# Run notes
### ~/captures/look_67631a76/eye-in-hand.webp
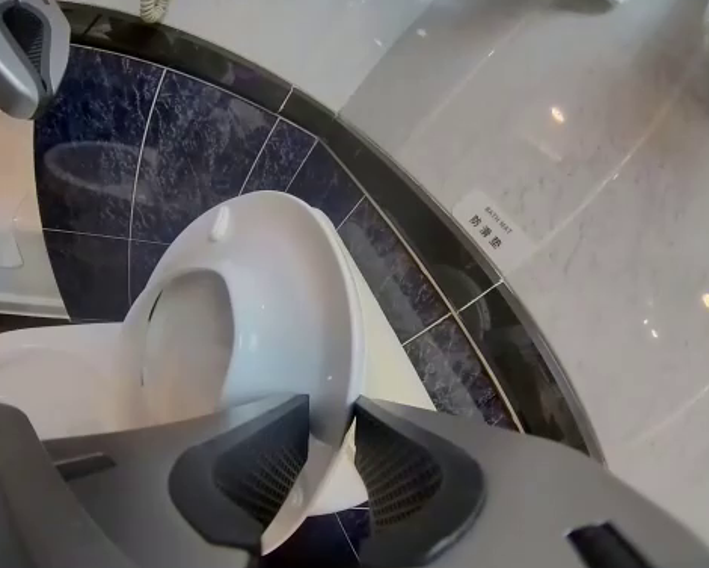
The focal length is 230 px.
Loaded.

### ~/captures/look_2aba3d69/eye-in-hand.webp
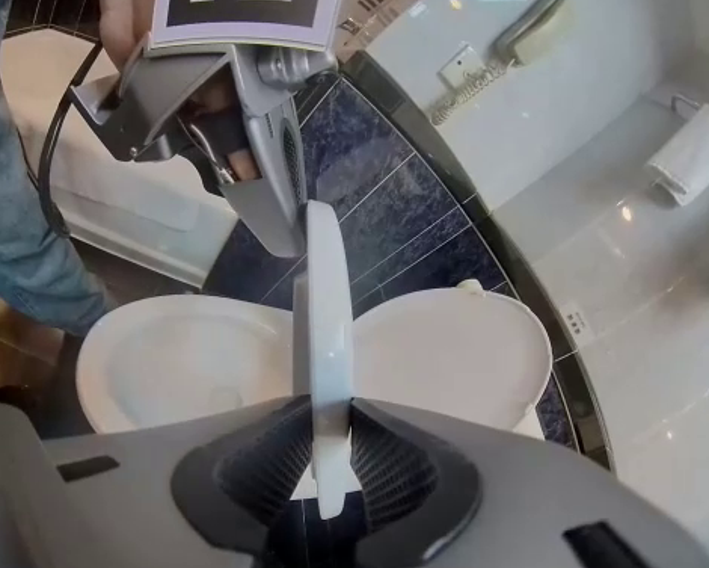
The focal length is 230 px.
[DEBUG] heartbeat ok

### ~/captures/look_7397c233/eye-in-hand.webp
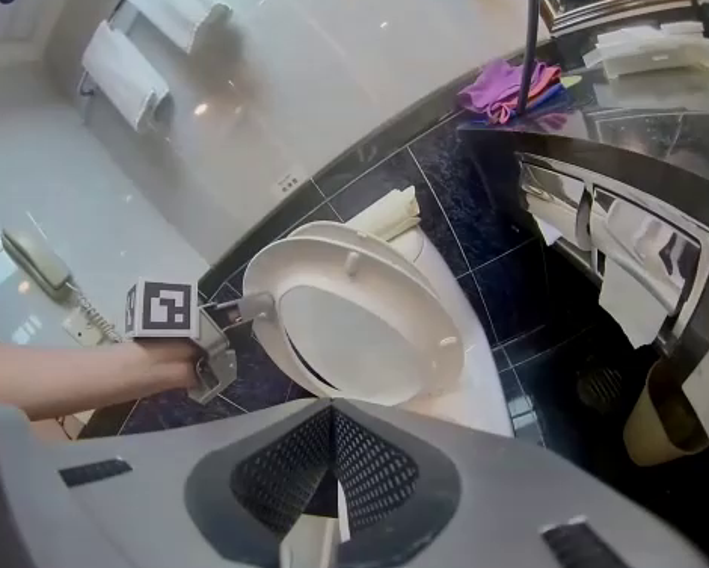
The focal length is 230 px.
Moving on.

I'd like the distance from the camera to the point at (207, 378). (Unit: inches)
The distance from the camera to the point at (207, 378) is 9.1 inches.
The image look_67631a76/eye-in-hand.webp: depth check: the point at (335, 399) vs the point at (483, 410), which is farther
Of the pair the point at (335, 399) and the point at (483, 410), the one farther out is the point at (483, 410).
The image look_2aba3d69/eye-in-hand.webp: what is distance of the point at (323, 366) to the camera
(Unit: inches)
The camera's distance to the point at (323, 366) comes out to 4.2 inches.
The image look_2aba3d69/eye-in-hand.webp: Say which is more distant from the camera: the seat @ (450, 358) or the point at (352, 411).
Comparing the point at (352, 411) and the seat @ (450, 358), the more distant object is the seat @ (450, 358).
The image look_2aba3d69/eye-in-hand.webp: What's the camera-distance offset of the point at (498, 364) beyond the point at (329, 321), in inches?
The distance from the camera to the point at (498, 364) minus the distance to the point at (329, 321) comes out to 9.7 inches.
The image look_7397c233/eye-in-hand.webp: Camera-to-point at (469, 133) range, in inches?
Looking through the camera, the point at (469, 133) is about 16.0 inches away.
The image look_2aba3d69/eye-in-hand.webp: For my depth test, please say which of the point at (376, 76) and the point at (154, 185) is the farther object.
Of the two, the point at (376, 76) and the point at (154, 185), the farther is the point at (154, 185).
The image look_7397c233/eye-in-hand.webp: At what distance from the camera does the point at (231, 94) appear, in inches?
The range from the camera to the point at (231, 94) is 15.5 inches.
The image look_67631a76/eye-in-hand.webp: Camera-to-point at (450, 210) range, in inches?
As far as I can tell, the point at (450, 210) is 10.7 inches from the camera.
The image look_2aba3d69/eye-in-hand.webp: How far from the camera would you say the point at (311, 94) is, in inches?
The camera sees the point at (311, 94) at a depth of 14.1 inches.
